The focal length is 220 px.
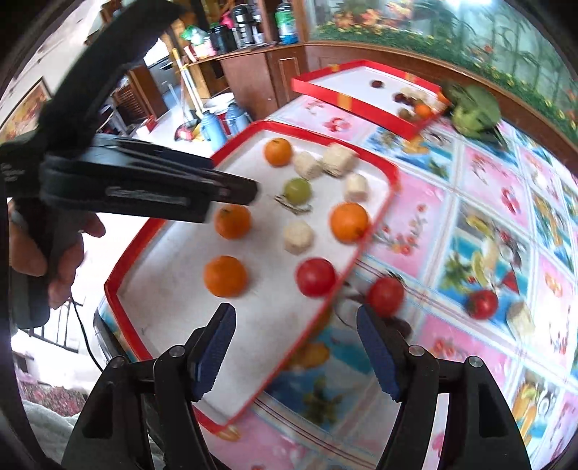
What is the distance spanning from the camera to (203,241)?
0.730 feet

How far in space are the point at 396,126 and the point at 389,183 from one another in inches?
4.94

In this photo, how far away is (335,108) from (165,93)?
369.8cm

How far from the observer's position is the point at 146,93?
2104 mm

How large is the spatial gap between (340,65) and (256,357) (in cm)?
58.4

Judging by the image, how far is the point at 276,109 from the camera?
1337mm

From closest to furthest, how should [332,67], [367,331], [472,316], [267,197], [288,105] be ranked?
[367,331]
[472,316]
[267,197]
[288,105]
[332,67]

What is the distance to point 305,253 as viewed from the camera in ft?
0.665

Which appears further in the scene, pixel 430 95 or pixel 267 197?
pixel 430 95

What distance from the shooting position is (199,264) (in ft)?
0.688

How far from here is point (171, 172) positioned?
0.259ft

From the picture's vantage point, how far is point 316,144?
0.256 m

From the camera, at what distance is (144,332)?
180 millimetres

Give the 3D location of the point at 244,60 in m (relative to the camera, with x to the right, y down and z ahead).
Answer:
(-0.329, -1.214, 1.020)

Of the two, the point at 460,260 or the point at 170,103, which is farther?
the point at 170,103

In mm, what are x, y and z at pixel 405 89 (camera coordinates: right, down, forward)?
(226, -327, 328)

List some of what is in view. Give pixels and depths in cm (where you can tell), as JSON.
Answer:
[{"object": "leafy green vegetable", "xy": [473, 108]}, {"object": "green grape", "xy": [297, 190], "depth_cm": 21.2}, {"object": "red tomato", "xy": [315, 276], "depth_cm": 16.5}]

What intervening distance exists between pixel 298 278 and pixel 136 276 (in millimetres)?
195
